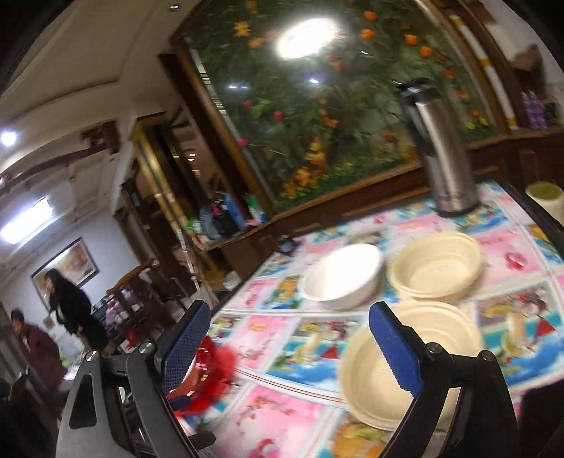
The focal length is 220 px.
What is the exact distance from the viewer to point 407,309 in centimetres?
21.4

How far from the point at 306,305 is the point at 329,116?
1.213 metres

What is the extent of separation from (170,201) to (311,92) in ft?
6.182

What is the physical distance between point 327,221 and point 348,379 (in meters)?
1.354

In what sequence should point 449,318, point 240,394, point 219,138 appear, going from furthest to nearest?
point 219,138, point 240,394, point 449,318

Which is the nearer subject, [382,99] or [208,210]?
[382,99]

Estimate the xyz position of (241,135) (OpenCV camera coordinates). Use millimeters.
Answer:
(-368, -856, 1551)

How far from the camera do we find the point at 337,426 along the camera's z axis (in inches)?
6.41

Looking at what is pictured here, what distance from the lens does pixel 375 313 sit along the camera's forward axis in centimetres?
9.8

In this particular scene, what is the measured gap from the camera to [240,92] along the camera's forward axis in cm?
135.5

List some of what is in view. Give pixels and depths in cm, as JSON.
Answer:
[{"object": "white bowl", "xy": [344, 277], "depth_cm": 40.9}, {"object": "thermos", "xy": [441, 152], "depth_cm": 33.2}]

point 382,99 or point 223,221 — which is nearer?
point 382,99

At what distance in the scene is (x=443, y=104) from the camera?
282mm

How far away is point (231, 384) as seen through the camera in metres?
0.294

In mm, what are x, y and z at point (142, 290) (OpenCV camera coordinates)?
(-1008, 333, 1240)

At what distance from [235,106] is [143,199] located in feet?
10.019

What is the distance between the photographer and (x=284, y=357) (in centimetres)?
30.8

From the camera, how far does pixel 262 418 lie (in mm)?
211
